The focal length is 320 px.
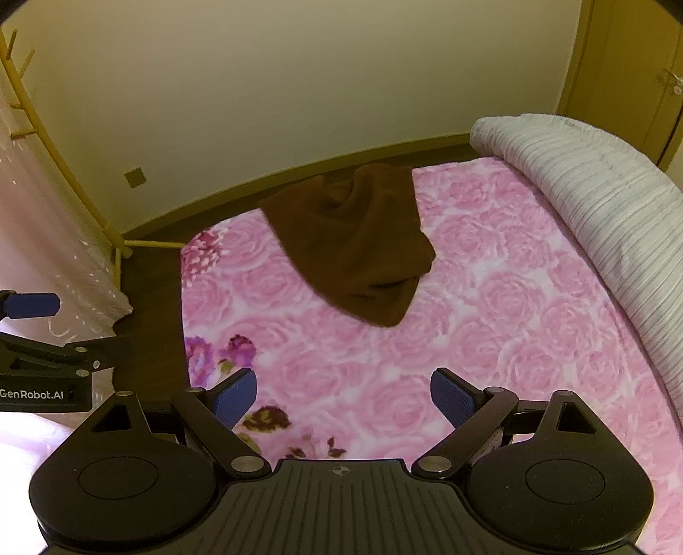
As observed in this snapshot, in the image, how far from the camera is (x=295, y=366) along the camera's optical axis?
44.6cm

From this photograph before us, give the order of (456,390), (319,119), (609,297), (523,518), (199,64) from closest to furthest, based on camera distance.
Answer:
(523,518) < (456,390) < (609,297) < (199,64) < (319,119)

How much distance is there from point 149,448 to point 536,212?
707 mm

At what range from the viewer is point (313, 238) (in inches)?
20.49

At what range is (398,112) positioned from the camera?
3.574 ft

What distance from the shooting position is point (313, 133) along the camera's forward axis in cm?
107.9

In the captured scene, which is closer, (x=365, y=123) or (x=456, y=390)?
(x=456, y=390)

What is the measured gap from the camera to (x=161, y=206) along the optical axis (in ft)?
3.61

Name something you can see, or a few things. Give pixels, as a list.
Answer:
- yellow wooden rack (64,170)

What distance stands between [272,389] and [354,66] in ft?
3.42

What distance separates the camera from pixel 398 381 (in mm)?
436

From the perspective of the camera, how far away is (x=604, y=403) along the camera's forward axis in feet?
1.27

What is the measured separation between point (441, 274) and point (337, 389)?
0.25m

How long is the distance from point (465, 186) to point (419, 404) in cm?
44.8

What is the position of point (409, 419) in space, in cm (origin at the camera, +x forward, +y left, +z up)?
(40.7, -8.3, -16.0)

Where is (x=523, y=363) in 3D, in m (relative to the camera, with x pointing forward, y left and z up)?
(0.439, -0.275, -0.097)

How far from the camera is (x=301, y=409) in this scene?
1.366 ft

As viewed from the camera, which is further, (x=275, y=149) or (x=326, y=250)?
(x=275, y=149)
